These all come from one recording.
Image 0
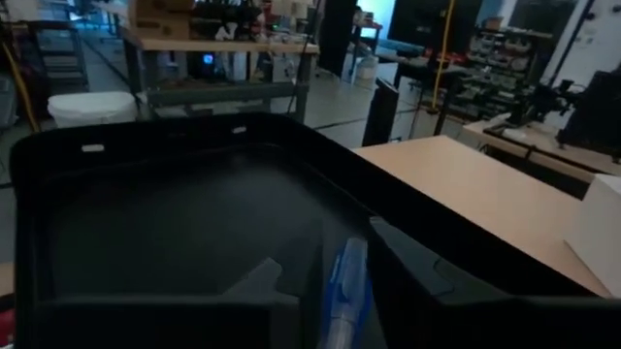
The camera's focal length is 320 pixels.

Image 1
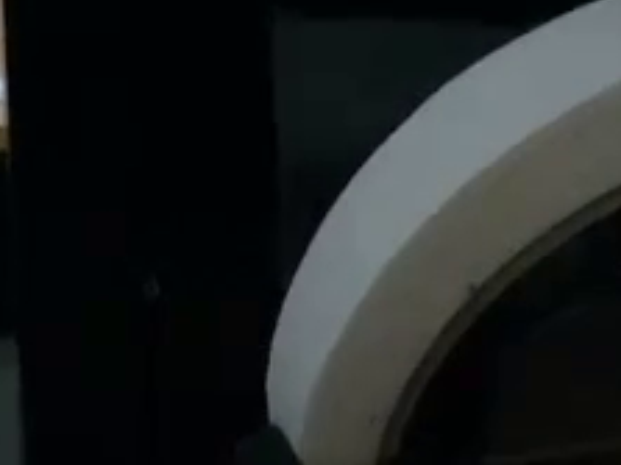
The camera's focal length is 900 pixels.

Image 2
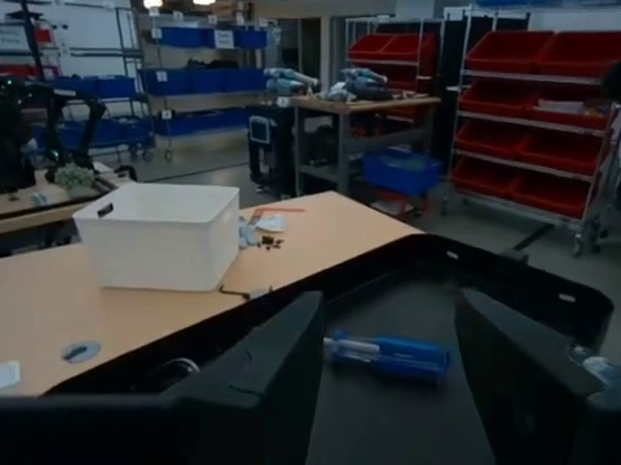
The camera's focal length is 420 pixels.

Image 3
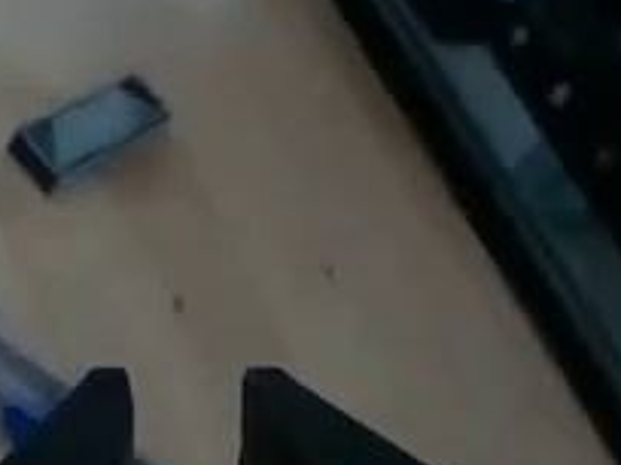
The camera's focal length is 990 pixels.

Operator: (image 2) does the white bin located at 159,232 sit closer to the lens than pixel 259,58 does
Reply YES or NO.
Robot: YES.
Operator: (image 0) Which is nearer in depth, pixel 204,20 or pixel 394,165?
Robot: Pixel 394,165.
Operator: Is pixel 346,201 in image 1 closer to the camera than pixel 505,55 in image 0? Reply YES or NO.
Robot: YES.
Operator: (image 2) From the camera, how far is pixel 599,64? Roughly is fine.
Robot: 2.7 meters.
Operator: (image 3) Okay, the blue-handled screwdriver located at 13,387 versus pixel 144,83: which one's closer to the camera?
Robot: The blue-handled screwdriver located at 13,387.
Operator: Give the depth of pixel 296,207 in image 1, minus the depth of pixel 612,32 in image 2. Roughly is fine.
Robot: -2.5 meters.
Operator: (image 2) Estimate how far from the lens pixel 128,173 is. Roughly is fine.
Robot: 2.4 meters.
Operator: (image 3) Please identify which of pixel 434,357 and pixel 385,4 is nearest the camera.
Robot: Pixel 434,357.
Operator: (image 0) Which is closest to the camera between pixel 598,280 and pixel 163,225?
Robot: Pixel 163,225.
